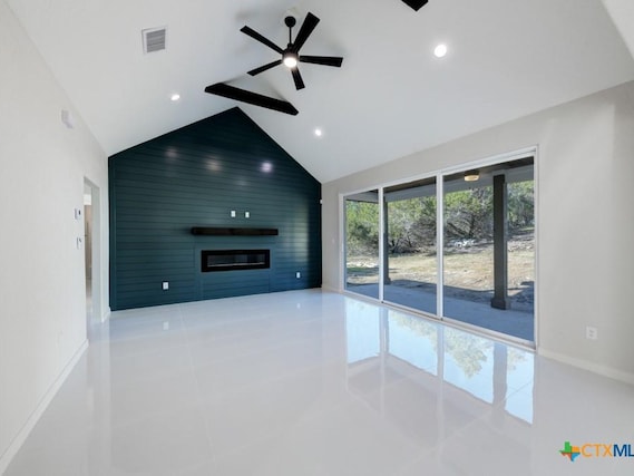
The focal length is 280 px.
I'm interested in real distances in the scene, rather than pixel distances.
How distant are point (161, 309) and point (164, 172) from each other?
2.59m

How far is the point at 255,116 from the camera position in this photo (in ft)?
20.0

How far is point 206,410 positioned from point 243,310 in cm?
294

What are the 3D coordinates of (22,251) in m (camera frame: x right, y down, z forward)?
(-2.03, 0.09, 1.84)

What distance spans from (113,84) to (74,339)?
275cm

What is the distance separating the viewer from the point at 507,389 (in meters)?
2.47

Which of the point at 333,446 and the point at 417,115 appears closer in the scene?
the point at 333,446

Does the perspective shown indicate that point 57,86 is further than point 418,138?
No

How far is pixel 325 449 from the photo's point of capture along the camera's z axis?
67.7 inches

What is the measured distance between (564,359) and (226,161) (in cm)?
611

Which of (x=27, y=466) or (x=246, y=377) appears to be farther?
(x=246, y=377)

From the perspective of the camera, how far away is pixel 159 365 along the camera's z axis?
2829 mm

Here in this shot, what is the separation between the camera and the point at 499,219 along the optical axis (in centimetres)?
400

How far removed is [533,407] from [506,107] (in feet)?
10.0

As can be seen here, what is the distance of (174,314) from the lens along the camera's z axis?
15.3 ft

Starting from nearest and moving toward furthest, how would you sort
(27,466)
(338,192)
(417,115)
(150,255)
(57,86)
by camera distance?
(27,466) < (57,86) < (417,115) < (150,255) < (338,192)

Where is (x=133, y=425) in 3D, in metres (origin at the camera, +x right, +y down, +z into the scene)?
(-1.29, 1.31, 1.91)

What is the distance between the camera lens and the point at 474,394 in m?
2.40

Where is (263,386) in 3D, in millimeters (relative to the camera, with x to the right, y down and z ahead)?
(-479, 1306, 2461)

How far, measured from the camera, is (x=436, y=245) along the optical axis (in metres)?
4.55

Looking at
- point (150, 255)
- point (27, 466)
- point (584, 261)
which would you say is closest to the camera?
point (27, 466)

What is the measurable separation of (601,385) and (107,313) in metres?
6.28

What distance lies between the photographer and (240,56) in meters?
3.73
